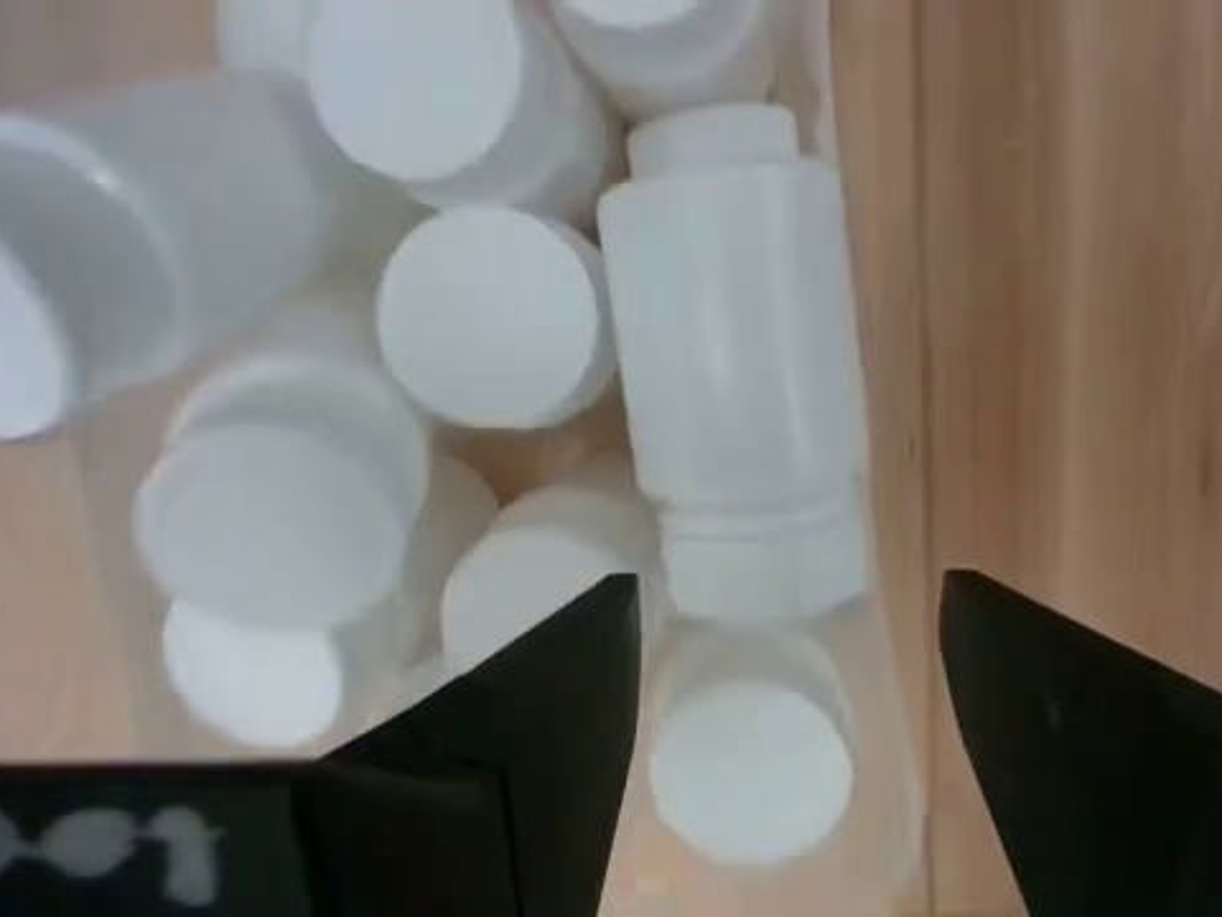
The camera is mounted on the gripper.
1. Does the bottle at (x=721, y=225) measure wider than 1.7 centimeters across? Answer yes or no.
yes
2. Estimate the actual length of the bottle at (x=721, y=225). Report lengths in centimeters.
9.0 centimeters
